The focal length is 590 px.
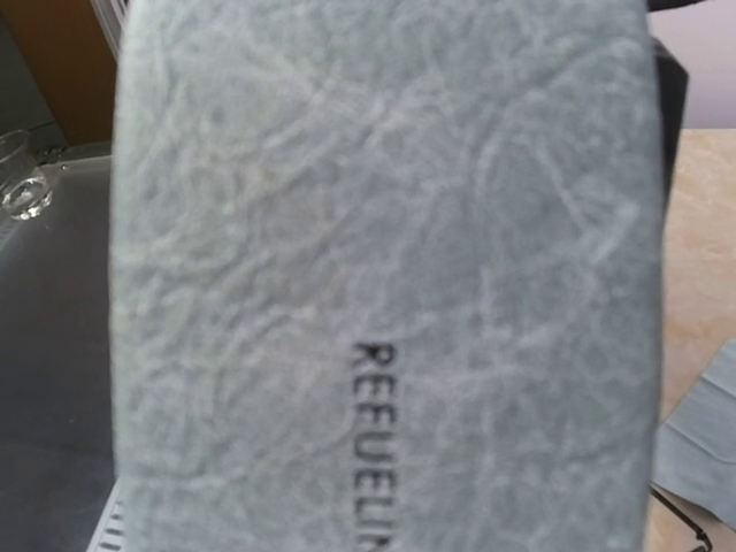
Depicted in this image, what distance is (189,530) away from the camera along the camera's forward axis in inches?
2.64

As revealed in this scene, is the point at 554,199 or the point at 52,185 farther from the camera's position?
the point at 52,185

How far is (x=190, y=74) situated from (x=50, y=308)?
596 millimetres

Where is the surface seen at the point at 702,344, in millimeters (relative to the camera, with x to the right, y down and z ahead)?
(246, 49, 387)

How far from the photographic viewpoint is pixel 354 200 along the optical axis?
0.065m

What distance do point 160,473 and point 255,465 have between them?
1.2cm

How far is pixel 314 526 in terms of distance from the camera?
66mm

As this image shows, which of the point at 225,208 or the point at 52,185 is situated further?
the point at 52,185

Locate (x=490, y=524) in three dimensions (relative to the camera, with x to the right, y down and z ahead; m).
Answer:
(0.015, 0.029, 0.064)

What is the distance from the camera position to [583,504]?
6.3 cm

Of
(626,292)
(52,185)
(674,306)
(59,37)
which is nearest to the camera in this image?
(626,292)

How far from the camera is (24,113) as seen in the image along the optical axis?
1.610m

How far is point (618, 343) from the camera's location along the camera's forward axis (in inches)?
2.48

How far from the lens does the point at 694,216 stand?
0.481 metres

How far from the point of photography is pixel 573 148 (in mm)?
64

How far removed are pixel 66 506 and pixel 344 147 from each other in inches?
17.19

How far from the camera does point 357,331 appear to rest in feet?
0.214

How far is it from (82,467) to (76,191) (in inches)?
18.15

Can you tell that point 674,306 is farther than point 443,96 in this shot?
Yes

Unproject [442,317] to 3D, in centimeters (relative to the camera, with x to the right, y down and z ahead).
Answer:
(0.9, 0.5, 6.5)

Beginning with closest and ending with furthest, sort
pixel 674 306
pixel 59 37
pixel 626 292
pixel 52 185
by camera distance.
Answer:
pixel 626 292 < pixel 674 306 < pixel 52 185 < pixel 59 37

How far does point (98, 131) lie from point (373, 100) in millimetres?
1726

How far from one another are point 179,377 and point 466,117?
45 millimetres
